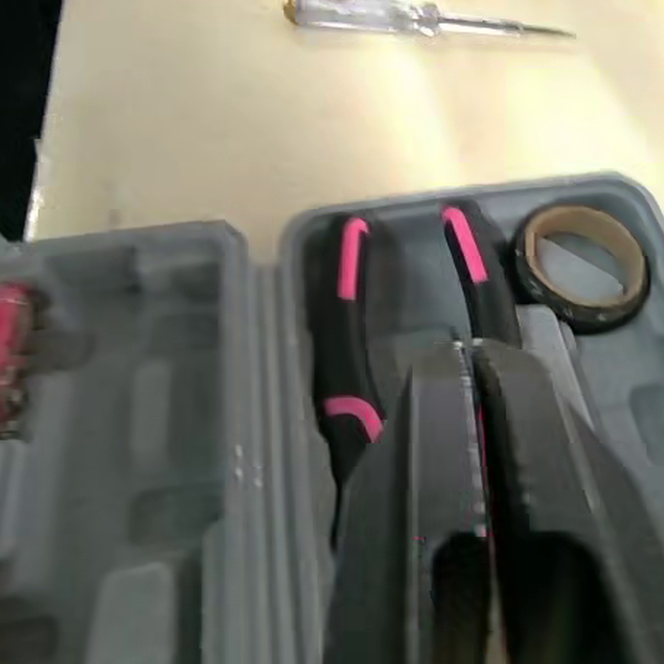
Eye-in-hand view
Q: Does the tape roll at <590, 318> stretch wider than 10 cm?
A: no
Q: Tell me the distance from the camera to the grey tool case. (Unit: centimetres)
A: approx. 13.3 cm
